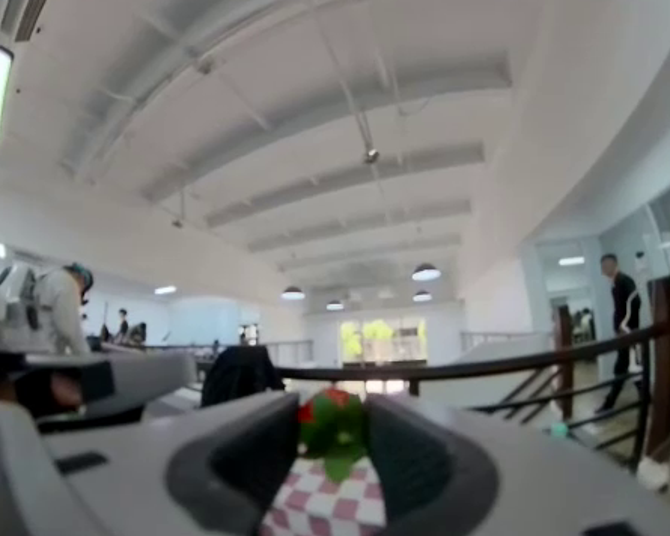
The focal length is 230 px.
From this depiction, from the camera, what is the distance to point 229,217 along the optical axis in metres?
4.792

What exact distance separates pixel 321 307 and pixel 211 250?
359.3 cm

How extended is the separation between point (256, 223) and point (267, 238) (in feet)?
2.914

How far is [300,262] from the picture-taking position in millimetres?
6670

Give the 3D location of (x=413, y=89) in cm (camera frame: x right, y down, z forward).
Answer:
(88.4, -203.1, 216.8)

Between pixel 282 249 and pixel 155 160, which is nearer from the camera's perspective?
pixel 155 160

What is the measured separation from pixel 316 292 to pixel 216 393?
5.979 meters

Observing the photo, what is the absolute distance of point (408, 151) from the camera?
337.9 centimetres

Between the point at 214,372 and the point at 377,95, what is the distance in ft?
10.221

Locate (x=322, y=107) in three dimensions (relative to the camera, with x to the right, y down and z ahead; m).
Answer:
(-0.142, -2.017, 2.557)

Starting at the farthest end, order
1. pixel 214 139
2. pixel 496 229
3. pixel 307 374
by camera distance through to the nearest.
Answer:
1. pixel 496 229
2. pixel 214 139
3. pixel 307 374

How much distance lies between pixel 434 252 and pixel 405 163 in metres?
3.426

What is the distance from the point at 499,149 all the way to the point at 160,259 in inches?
254.14

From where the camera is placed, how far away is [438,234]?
5.853m

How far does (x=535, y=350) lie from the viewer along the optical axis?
6.188ft

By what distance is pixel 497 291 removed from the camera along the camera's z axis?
161.05 inches

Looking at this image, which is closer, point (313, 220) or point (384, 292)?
point (313, 220)

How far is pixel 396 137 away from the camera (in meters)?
3.134

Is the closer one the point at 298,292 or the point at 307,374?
the point at 307,374

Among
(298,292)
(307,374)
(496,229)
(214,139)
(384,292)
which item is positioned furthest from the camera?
(384,292)

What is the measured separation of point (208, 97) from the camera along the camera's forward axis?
2.165 metres

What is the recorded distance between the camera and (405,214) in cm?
506.0

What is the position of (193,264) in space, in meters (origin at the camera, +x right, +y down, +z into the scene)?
(-3.237, -0.125, 4.699)
